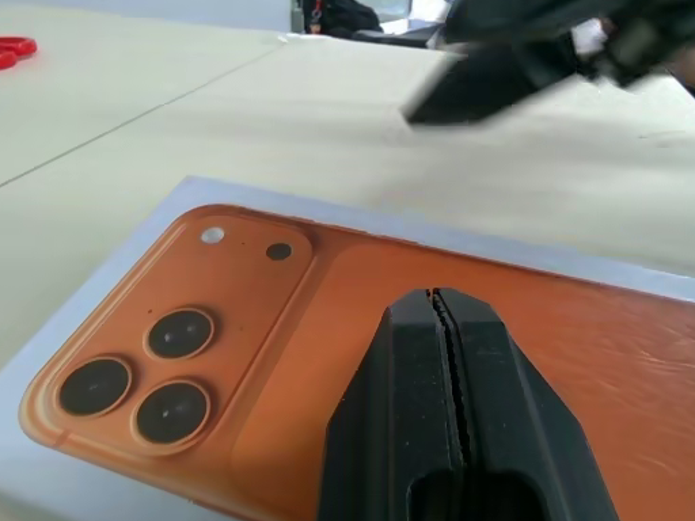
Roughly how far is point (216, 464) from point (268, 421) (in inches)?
0.50

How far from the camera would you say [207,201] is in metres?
0.168

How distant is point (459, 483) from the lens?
0.186 feet

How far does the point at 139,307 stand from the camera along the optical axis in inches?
5.51

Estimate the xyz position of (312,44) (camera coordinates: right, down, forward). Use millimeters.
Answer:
(-37, -235, 581)

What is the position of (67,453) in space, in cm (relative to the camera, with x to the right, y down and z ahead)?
(-6.0, 4.2, 11.9)

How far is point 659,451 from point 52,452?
0.126 metres

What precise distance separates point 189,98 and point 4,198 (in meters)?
0.174

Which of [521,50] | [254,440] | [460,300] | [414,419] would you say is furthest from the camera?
[521,50]

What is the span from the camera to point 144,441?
117mm

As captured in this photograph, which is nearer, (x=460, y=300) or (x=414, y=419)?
(x=414, y=419)

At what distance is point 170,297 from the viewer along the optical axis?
0.139 metres

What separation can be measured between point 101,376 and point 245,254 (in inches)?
1.80

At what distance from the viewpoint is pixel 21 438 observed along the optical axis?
124 mm

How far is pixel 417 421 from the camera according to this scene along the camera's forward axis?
2.38 inches

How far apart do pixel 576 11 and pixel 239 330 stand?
0.130m

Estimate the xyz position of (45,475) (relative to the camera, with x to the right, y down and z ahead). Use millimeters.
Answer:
(-64, 46, 118)

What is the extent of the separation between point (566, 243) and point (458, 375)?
0.194m

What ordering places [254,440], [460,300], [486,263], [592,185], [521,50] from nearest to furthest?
[460,300] → [254,440] → [486,263] → [521,50] → [592,185]

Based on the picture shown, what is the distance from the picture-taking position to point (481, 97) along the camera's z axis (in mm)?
182

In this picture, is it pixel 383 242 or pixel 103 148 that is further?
pixel 103 148

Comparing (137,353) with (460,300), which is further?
(137,353)

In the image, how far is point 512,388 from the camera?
0.064m
